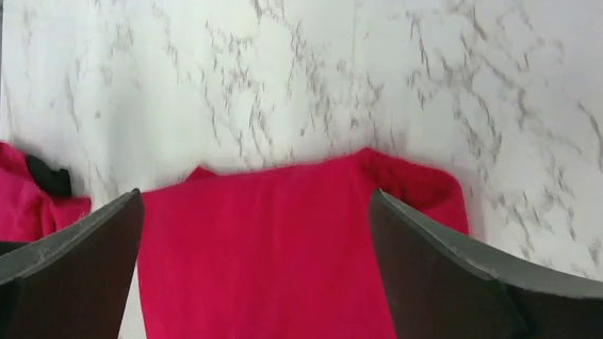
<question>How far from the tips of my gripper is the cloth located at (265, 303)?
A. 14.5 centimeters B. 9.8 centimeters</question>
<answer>A</answer>
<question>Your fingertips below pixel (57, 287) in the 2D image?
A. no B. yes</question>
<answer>A</answer>
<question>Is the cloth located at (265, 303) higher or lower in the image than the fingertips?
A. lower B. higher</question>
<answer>A</answer>
